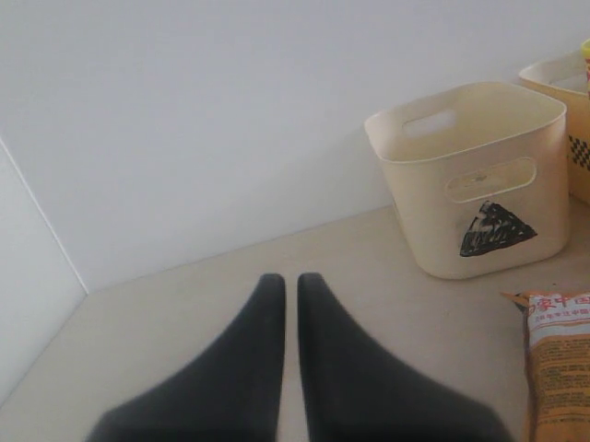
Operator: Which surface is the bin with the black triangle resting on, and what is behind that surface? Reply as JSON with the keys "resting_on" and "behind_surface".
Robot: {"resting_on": "table", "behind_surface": "white wall"}
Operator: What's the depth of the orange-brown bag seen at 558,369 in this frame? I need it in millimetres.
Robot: The camera is 297 mm from the orange-brown bag seen at 558,369.
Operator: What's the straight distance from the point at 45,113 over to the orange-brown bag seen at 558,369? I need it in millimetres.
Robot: 671 mm
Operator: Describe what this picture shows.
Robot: A gripper's dark fingers reach over a pale tabletop against a white wall, with a cream bin marked with a black triangle, part of another container and an orange-brown packet on the right.
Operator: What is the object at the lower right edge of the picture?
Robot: It is an orange-brown plastic packet with a white and red printed top.
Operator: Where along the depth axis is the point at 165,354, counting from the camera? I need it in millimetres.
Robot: Approximately 518 mm.
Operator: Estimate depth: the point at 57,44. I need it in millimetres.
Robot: Approximately 610 mm.
